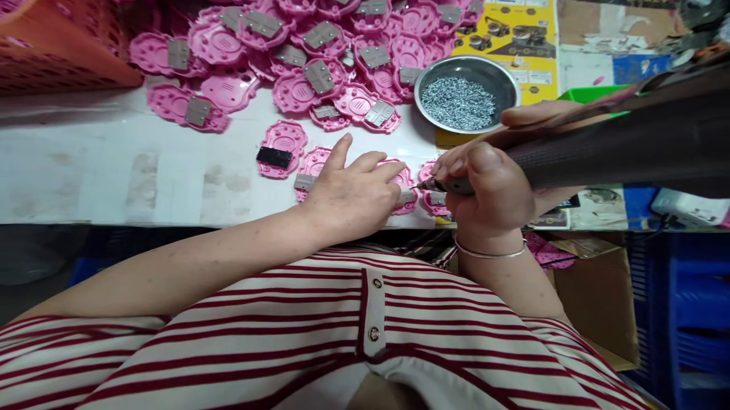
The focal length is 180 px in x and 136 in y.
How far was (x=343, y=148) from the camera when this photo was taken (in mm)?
174

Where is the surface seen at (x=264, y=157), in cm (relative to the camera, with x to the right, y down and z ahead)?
(-12.9, -7.7, 22.6)

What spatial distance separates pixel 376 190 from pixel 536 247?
55.4cm

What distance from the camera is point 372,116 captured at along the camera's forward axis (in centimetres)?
23.1

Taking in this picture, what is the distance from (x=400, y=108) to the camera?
0.252m

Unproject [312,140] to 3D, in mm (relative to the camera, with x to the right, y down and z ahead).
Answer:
(-75, -112, 240)

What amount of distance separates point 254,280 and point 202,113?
0.259m

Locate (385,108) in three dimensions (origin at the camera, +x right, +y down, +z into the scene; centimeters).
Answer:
(2.0, -16.1, 23.3)

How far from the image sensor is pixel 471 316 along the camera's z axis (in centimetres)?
15.7

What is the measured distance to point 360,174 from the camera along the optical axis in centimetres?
16.4

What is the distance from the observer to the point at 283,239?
0.148 m

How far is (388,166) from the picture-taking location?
18.1cm

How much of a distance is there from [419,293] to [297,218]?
0.147m

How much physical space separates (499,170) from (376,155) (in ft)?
0.369

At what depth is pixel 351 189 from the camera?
0.522 feet

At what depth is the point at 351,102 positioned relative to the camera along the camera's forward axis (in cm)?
23.5

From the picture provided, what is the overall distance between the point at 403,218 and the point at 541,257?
0.487m

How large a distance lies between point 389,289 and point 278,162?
0.226m
